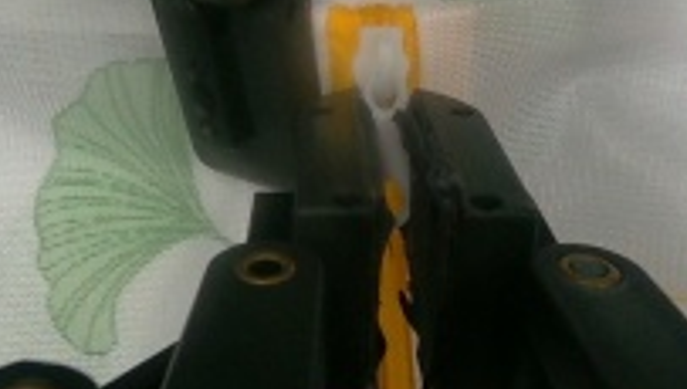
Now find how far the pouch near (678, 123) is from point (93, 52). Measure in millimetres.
117
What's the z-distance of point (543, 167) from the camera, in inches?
5.7
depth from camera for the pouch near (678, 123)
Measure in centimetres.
15.0
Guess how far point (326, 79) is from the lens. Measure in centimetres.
10.3
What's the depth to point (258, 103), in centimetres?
10.3
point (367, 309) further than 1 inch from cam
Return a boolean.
True
